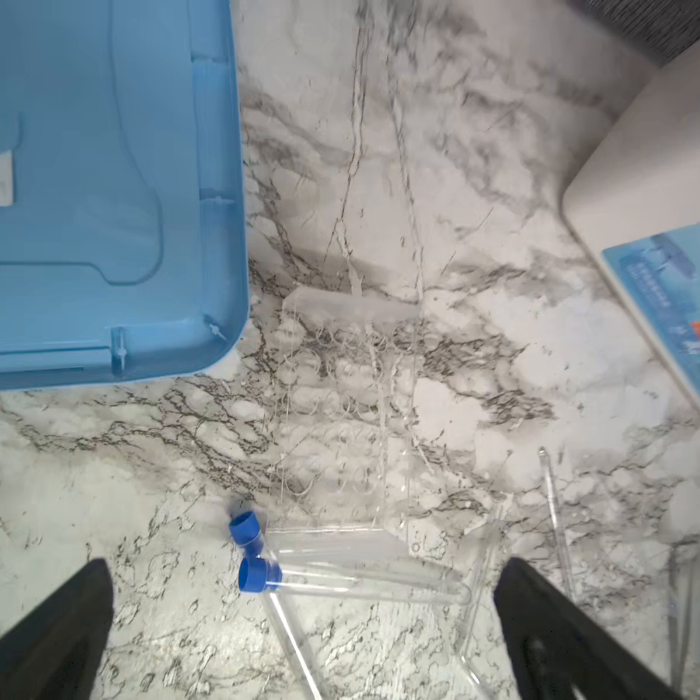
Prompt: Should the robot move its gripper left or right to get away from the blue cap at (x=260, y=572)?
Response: right

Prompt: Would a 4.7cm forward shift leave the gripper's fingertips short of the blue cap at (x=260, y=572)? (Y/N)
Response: Y

